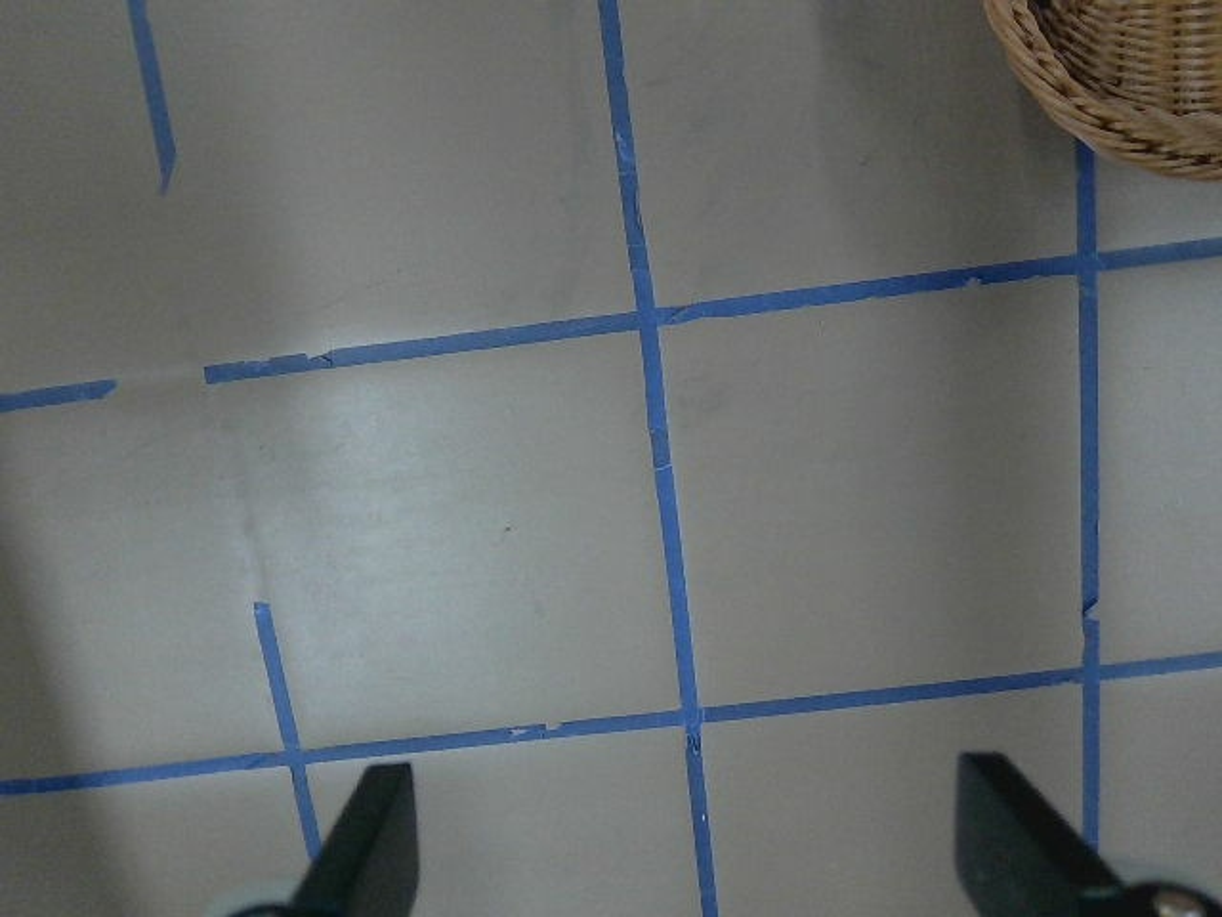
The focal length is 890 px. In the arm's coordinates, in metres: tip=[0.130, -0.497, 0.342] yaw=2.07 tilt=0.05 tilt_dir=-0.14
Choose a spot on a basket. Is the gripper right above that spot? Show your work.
Basket: pixel (1127, 71)
Spot straight below the gripper: (654, 470)
Error right in the picture ≈ 0.238 m
Error up in the picture ≈ 0.203 m
Picture right, in the arm's axes = (cos(yaw), sin(yaw)) = (cos(2.07), sin(2.07)) = (-0.479, 0.878)
Picture up, in the arm's axes = (-sin(yaw), cos(yaw)) = (-0.878, -0.479)
Move = error right * picture right + error up * picture up = 0.238 * (-0.479, 0.878) + 0.203 * (-0.878, -0.479) = (-0.292, 0.112) m
New position = tip + move = (0.130, -0.497) + (-0.292, 0.112) = (-0.162, -0.385) m
Distance to move = sqrt((-0.292)^2 + 0.112^2) = 0.313 m
Lined up (within 0.02 m)? 0.313 >= 0.02, so no
